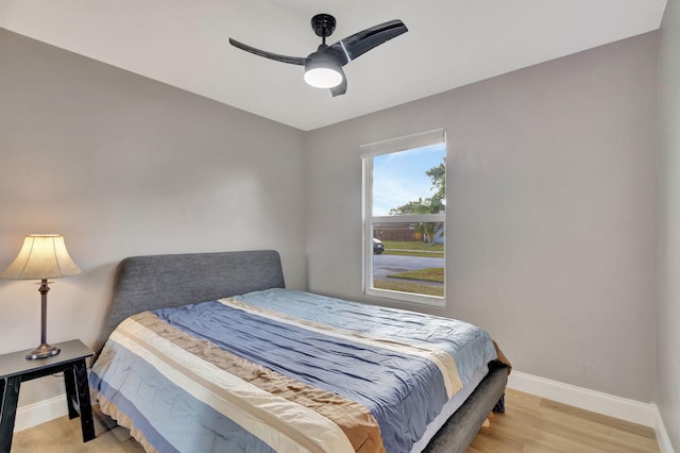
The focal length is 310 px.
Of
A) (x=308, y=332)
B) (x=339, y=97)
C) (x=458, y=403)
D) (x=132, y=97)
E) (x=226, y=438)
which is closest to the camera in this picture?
(x=226, y=438)

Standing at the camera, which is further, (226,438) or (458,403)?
(458,403)

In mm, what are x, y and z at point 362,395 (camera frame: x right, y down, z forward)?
(91, 670, 1238)

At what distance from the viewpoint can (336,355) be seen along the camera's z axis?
64.6 inches

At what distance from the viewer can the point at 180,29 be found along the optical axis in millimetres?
2018

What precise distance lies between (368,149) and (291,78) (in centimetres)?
114

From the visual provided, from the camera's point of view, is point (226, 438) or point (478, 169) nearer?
point (226, 438)

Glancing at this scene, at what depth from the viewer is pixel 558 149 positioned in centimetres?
233

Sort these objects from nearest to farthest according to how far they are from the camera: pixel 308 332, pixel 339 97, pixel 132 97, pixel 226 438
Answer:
pixel 226 438, pixel 308 332, pixel 132 97, pixel 339 97

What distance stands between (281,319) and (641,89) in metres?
2.91

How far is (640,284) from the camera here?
6.70ft

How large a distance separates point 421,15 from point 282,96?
4.98 feet

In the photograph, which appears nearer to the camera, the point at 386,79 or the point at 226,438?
the point at 226,438

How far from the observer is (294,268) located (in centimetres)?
389

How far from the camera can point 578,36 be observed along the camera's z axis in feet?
6.84

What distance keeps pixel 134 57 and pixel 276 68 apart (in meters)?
1.05

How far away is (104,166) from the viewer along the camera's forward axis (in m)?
2.40

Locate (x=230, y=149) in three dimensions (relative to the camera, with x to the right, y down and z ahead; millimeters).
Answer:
(-1141, -799, 3230)

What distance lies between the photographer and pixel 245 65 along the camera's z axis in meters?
2.45

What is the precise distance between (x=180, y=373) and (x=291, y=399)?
2.19ft

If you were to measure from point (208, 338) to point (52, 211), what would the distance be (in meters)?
1.46

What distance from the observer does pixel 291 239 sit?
386 cm

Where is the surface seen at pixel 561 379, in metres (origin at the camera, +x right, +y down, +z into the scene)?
(1.64, 1.13, 2.30)
